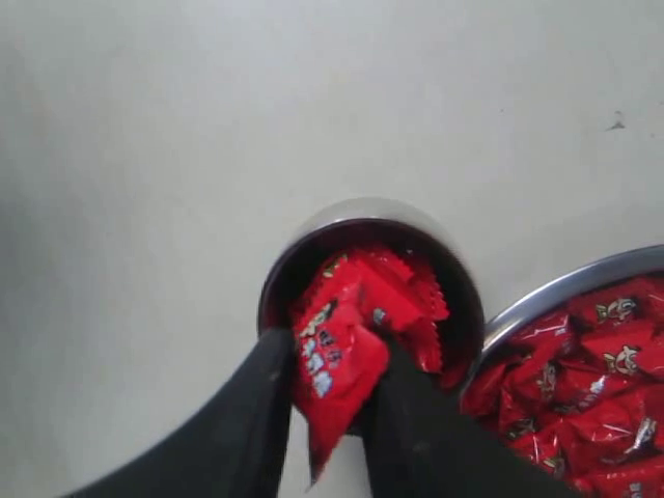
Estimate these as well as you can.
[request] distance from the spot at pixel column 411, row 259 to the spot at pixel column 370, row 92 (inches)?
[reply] 3.6 in
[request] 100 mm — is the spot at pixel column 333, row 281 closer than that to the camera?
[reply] nope
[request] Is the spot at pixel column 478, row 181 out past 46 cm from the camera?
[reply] nope
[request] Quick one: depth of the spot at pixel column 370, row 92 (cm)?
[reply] 22.6 cm
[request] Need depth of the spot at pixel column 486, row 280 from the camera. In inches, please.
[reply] 8.9 in
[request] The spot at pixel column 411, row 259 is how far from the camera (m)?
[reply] 0.169 m
